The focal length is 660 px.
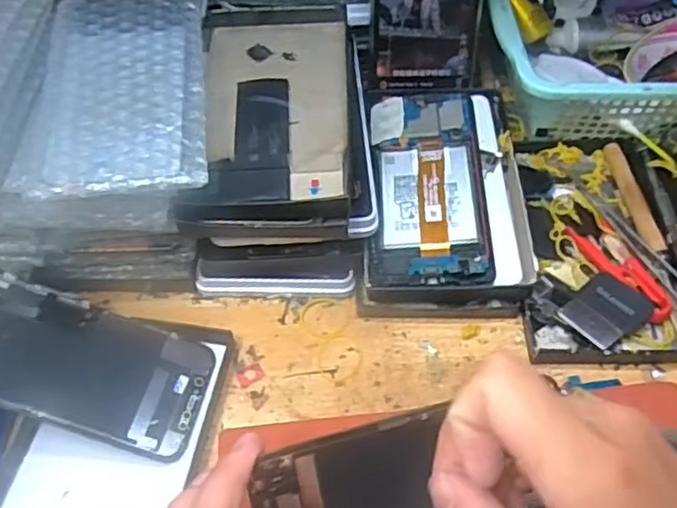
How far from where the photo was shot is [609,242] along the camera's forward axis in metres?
0.421

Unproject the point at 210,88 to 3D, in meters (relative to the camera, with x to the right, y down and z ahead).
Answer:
(-0.081, -0.105, 0.417)

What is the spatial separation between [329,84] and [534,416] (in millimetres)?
268

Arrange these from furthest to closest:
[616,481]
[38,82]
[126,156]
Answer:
[38,82]
[126,156]
[616,481]

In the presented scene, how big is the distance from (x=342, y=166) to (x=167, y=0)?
15.6 centimetres

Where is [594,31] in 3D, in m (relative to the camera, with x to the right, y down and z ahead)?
(0.194, -0.169, 0.507)

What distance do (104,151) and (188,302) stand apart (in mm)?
113

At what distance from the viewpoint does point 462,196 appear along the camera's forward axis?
415mm

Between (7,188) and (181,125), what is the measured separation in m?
0.097

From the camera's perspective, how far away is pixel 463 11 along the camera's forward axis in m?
0.453

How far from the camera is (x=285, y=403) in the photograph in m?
0.374

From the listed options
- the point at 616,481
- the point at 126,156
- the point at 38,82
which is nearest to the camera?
the point at 616,481

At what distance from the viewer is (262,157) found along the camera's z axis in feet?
1.251

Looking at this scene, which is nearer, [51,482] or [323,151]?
[51,482]

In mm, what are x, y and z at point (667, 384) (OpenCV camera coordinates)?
(184, 73, 373)

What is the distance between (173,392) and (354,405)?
0.329 feet

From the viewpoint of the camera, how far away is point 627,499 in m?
0.199

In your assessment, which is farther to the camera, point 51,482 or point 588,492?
point 51,482

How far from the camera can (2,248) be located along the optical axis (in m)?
0.375

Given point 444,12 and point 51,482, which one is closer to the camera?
point 51,482

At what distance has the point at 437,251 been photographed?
397mm

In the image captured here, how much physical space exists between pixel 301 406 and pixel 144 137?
17.0 cm

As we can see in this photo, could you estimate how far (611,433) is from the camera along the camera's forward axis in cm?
21.1
